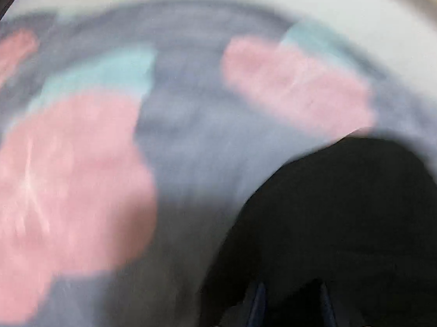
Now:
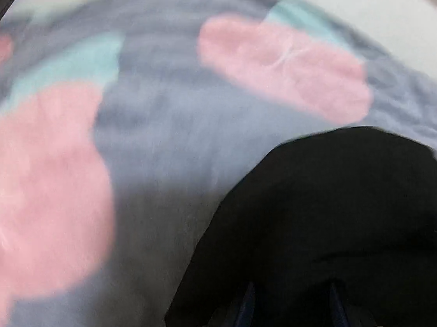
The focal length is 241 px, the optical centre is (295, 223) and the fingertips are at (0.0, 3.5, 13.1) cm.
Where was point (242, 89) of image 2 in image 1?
[261, 109]
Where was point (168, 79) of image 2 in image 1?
[199, 96]
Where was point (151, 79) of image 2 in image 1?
[184, 94]
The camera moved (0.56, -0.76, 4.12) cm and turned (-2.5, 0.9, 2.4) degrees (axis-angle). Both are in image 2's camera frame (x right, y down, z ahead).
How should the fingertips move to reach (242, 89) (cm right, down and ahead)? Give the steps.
In image 1: (261, 109)
Lens distortion: too large to triangulate
Depth by eye ≈ 21.5 cm
Right of the camera ≈ -5.4 cm
Down from the camera ≈ -13.8 cm
Offset = (right, down, depth) - fingertips = (-5.4, -13.8, 21.5) - (0.0, 3.5, 13.1) = (-5.4, -17.3, 8.4) cm
Would closing now pinch that exact spot? no
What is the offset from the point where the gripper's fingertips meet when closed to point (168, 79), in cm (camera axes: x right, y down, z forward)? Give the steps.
In image 1: (199, 96)
Lens distortion: too large to triangulate
Depth by eye ≈ 18.0 cm
Right of the camera ≈ -12.4 cm
Down from the camera ≈ -14.2 cm
Offset = (right, down, depth) - fingertips = (-12.4, -14.2, 18.0) - (0.0, 3.5, 13.1) = (-12.4, -17.7, 4.9) cm
Would closing now pinch that exact spot? no
